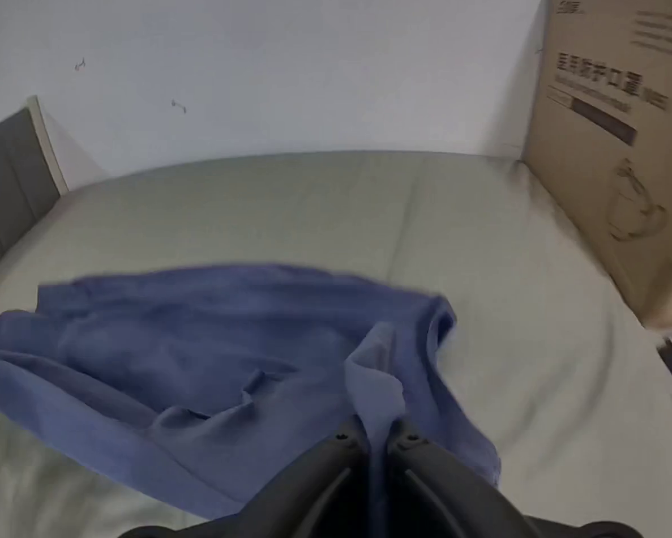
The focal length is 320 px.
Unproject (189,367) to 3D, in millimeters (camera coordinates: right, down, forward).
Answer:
(-153, 99, 304)

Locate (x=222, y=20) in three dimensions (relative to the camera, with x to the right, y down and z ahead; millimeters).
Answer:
(-292, -597, 605)

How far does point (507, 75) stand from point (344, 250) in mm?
629

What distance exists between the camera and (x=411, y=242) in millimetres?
469

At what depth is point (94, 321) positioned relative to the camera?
1.162 ft

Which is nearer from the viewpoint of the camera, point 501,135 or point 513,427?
point 513,427

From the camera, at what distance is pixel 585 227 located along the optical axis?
1.548 ft

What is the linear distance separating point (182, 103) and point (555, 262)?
3.066ft

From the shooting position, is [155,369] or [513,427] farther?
[155,369]

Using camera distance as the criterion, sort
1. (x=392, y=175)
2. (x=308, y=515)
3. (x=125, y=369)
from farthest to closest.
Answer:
(x=392, y=175) > (x=125, y=369) > (x=308, y=515)

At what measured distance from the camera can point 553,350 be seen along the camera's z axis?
0.984ft

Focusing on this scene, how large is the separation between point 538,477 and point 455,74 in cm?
80.1

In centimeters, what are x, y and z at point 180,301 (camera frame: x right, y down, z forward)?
(-19.5, 3.8, 37.4)

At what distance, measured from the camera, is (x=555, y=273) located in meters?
0.40

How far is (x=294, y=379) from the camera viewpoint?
271 millimetres

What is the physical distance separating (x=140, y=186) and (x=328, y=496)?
920 millimetres

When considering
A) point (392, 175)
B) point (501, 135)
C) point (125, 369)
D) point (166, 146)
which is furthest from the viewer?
point (166, 146)

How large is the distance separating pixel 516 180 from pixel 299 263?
0.53m

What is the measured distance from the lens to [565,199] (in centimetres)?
54.4

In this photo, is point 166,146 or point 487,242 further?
point 166,146

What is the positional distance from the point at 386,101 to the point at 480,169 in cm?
28.2

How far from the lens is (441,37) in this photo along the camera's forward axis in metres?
0.60

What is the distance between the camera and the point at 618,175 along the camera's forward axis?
37.1 centimetres
